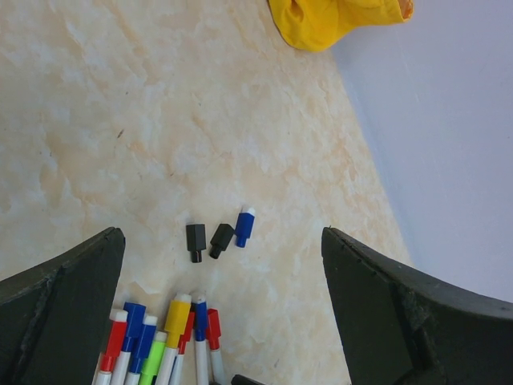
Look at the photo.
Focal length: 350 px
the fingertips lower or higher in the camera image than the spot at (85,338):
higher
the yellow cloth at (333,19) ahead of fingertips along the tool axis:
0.361 meters
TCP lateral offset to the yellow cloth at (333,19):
right by 0.140 meters
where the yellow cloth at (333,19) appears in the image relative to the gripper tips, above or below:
above
